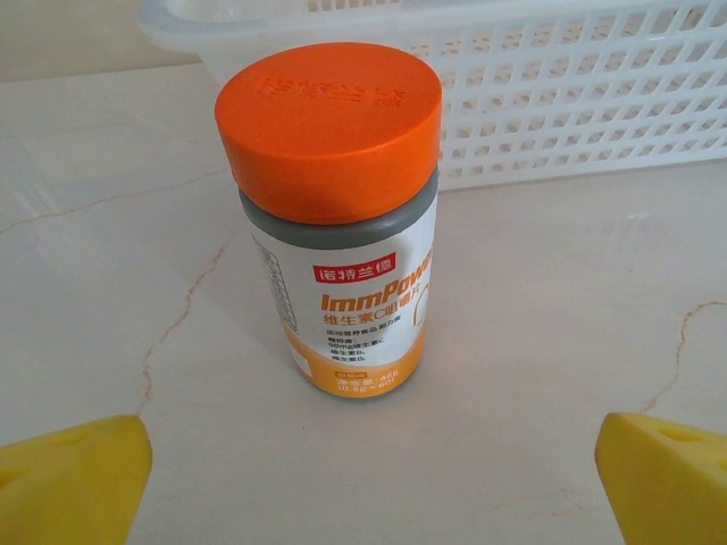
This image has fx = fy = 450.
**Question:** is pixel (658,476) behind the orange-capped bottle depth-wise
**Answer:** no

